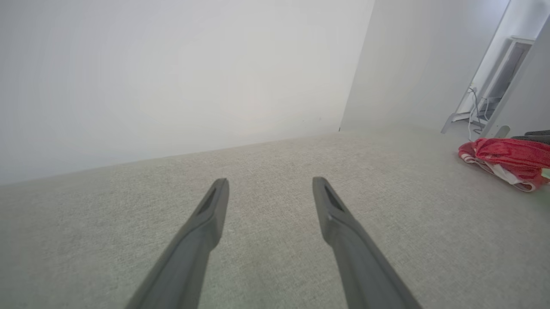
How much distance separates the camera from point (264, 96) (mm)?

roughly 525 mm

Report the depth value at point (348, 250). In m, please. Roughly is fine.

roughly 0.07 m

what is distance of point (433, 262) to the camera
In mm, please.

roughly 190 mm

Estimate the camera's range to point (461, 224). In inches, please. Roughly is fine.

roughly 9 in

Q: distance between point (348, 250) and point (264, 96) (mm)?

roughly 487 mm

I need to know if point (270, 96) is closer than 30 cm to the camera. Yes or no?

no

